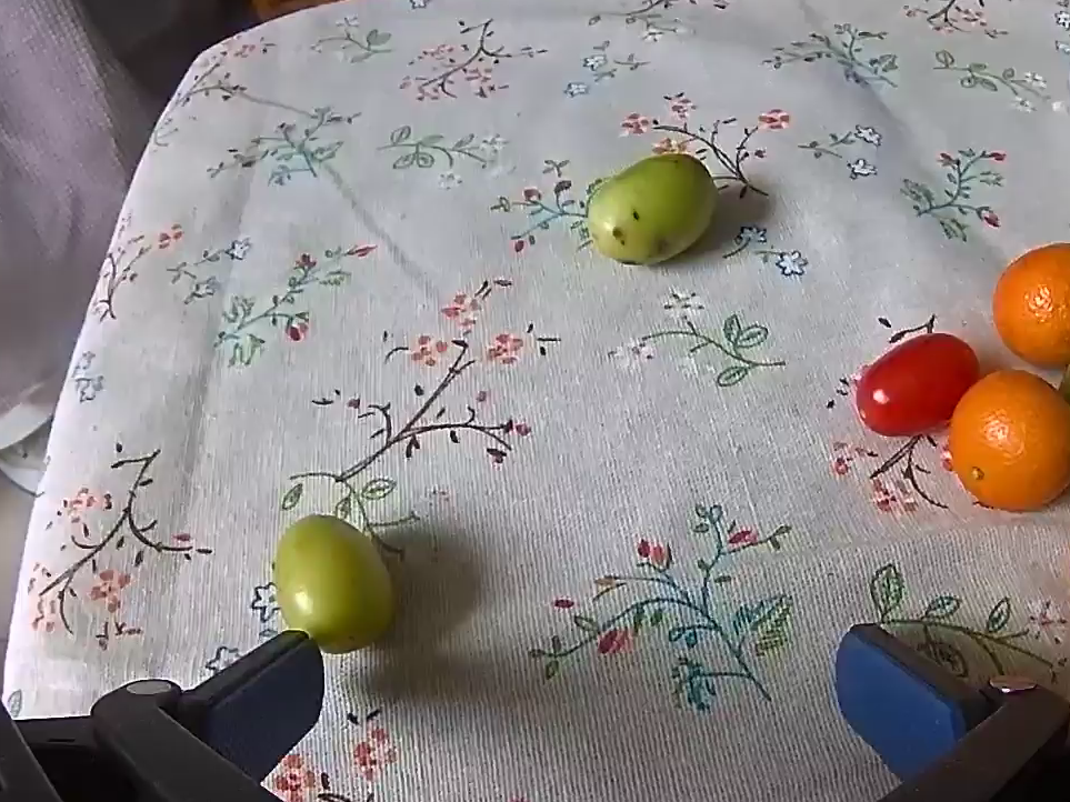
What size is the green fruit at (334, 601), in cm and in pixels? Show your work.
Actual size ~ 2.8 cm
Edges: (326, 515), (340, 652)
Apparent size = sqrt((340 - 326)**2 + (652 - 515)**2) = 138 px
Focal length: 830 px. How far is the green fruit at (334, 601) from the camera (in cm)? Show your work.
Depth = focal length * actual size / apparent size = 830 * 2.8 / 138 = 16.8 cm
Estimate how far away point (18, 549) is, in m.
0.586
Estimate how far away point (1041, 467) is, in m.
0.149
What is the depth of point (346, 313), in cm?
22.1
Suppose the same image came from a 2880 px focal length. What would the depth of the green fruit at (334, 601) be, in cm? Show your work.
Depth = focal length * actual size / apparent size = 2880 * 2.8 / 138 = 58.4 cm
